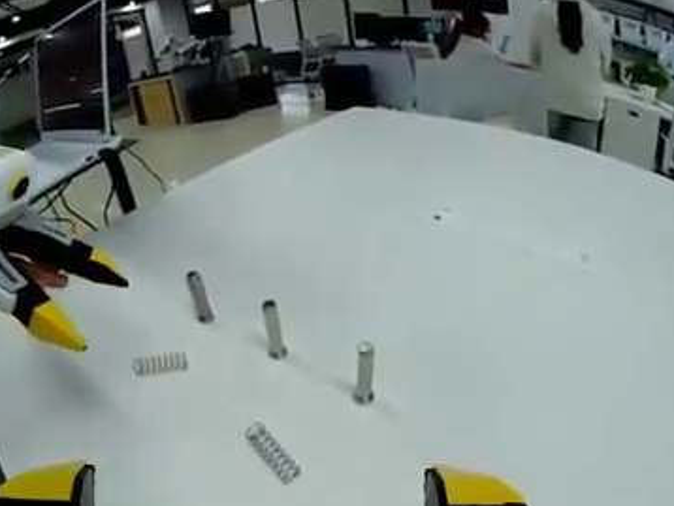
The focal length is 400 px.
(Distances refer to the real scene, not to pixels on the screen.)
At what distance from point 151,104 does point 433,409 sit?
17.903 feet

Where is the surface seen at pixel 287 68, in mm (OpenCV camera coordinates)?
(-620, -2773, 5509)

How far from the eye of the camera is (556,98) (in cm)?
144.9

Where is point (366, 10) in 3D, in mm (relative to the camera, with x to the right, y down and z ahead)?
(651, -3794, 5442)

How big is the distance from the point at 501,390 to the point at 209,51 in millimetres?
5626

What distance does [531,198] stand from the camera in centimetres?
60.7

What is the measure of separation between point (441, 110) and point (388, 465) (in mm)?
1182

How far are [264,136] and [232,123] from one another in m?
0.932

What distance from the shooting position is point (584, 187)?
0.655 m

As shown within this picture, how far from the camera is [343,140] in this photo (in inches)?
35.18

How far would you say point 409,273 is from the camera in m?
0.442

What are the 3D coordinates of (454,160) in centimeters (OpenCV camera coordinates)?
(23.5, -18.2, 75.0)

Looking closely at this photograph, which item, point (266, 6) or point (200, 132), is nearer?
point (200, 132)

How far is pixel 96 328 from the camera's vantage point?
38.1 centimetres

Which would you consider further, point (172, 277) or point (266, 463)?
point (172, 277)

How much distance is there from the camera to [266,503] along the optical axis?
22.4cm

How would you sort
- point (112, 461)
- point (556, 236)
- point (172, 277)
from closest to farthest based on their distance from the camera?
point (112, 461)
point (172, 277)
point (556, 236)

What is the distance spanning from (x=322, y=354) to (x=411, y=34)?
5.804 meters

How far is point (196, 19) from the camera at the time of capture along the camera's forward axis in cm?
439.3

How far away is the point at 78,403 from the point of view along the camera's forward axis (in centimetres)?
29.0

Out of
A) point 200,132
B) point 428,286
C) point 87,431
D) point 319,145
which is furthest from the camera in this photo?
point 200,132

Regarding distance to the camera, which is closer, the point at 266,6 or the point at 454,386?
the point at 454,386

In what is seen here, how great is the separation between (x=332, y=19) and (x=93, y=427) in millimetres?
6472
